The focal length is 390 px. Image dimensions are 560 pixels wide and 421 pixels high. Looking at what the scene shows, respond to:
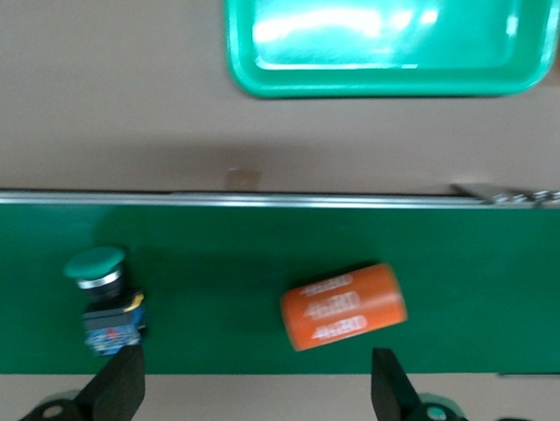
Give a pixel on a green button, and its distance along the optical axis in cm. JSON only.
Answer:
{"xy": [104, 294], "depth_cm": 28.7}

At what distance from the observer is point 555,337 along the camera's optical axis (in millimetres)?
320

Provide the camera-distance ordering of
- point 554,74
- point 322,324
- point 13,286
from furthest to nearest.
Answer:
1. point 554,74
2. point 13,286
3. point 322,324

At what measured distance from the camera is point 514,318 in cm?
31.4

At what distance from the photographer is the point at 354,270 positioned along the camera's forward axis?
300 mm

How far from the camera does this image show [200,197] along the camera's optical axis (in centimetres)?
29.5

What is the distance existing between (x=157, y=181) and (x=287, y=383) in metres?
0.24

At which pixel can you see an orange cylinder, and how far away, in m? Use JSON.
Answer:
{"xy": [344, 306], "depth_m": 0.278}

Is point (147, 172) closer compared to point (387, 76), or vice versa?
point (387, 76)

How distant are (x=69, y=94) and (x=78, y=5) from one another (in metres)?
0.07

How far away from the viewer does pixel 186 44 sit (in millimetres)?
315

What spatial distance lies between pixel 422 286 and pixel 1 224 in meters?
0.32

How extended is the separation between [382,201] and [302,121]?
0.10 meters

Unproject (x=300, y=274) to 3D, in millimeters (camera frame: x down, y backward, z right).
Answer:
(49, -300, 16)

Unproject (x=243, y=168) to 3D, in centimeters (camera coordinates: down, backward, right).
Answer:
(-3.7, -34.5, -3.2)

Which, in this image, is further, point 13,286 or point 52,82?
point 52,82

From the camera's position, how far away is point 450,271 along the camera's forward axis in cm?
30.1

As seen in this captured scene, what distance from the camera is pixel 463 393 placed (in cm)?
41.5

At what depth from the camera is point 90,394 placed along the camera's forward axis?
115mm
